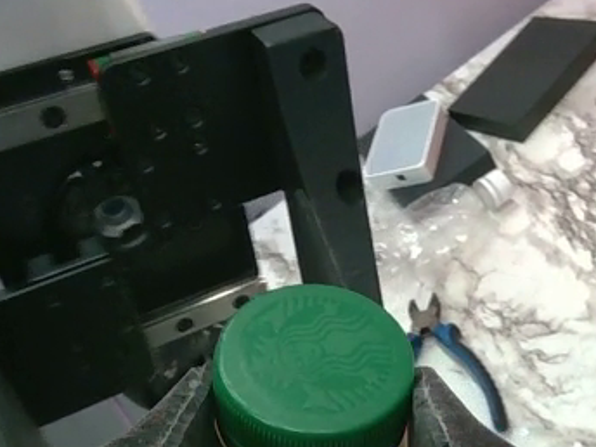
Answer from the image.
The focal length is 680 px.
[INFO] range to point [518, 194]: 634mm
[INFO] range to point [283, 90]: 171mm
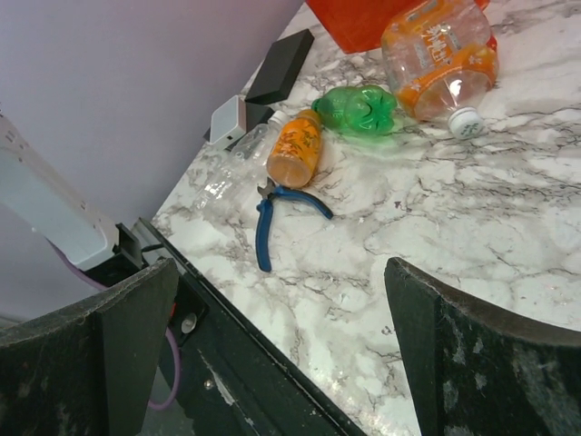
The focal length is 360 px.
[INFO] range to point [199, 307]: 511mm
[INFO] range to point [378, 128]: 427mm
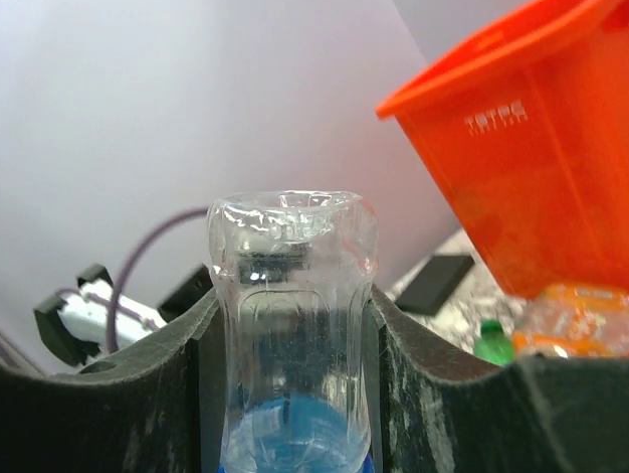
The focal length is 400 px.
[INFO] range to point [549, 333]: 449mm
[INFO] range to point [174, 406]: 74mm
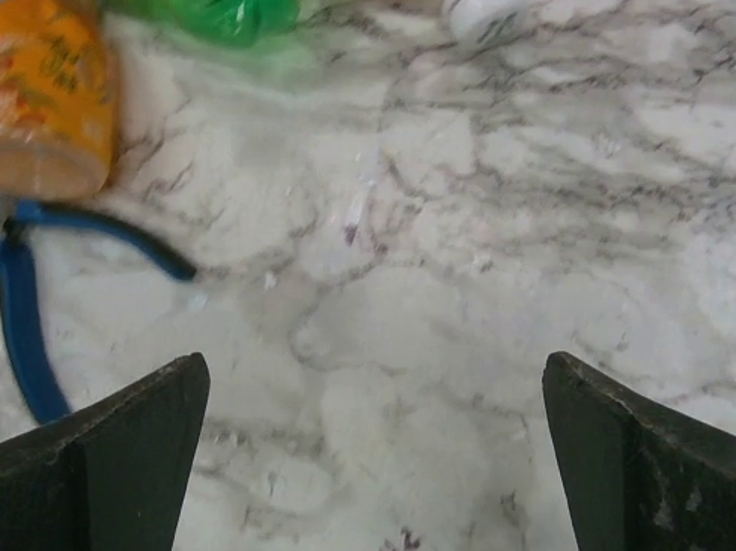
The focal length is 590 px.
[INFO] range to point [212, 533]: 280mm
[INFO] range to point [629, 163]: 230mm
